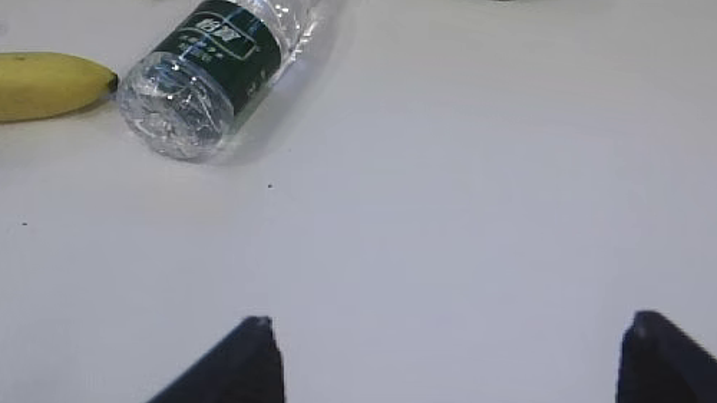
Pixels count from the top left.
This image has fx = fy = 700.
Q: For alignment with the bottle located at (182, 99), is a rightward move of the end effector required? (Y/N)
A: N.
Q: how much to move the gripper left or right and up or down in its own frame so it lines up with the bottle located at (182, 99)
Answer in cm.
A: Left by 13.9 cm / down by 4.3 cm.
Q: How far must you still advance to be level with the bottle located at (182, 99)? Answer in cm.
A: 27.3 cm.
